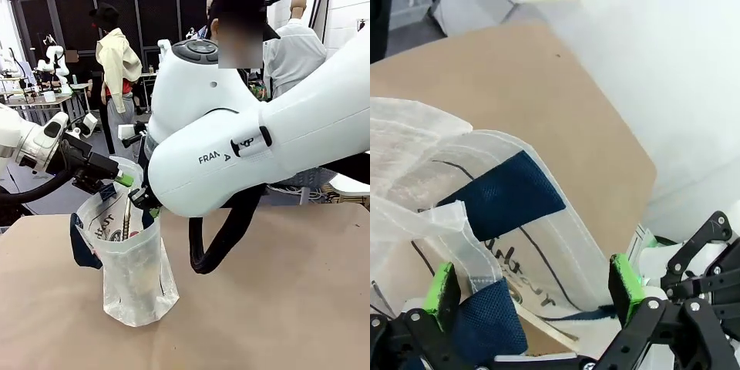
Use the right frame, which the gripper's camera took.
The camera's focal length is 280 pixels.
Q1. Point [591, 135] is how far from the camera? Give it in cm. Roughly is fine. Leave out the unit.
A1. 67

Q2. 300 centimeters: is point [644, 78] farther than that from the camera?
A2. no

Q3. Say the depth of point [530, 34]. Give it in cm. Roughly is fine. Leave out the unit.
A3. 67

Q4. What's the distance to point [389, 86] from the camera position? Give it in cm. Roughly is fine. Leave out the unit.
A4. 38

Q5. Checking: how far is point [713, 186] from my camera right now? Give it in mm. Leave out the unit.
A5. 1358

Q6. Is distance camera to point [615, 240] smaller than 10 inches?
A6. no

